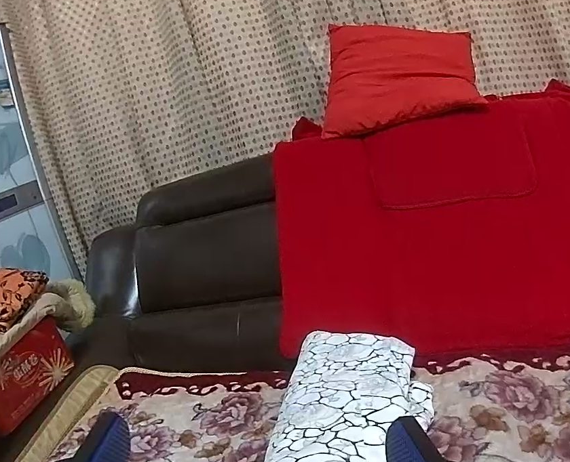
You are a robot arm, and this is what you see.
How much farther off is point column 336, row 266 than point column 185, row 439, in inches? Around 8.6 inches
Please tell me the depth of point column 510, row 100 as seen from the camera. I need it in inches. Around 31.8 inches
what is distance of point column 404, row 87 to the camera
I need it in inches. Around 35.6 inches
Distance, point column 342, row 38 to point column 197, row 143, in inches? Around 20.3 inches
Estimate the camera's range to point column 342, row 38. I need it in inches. Around 40.6 inches
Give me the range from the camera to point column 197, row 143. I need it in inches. Around 47.6 inches
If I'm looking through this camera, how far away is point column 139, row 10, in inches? Around 44.3 inches
